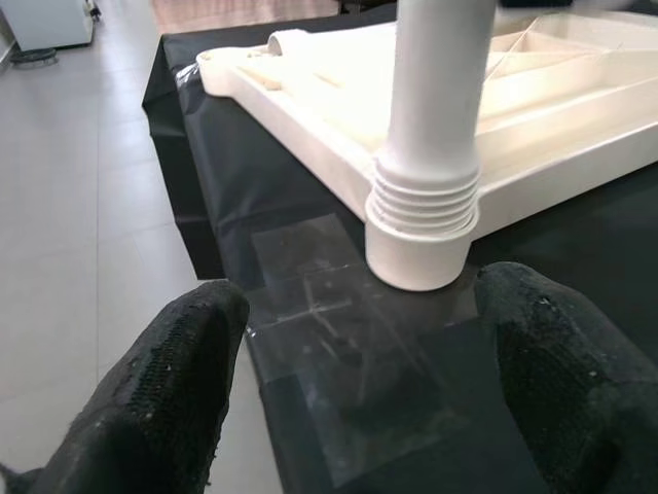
How far is the socket seen at (422,222) from me, looking through this camera?
18.4 cm

Is pixel (317,224) nearer to the point the photo was taken from than pixel (340,438)? Return a boolean.
False

what's the real distance pixel (372,461) to the socket seen at (422,222)
9.7 cm

Which one is more distant from the lens: pixel (348,363) or pixel (171,440)?
Pixel (348,363)

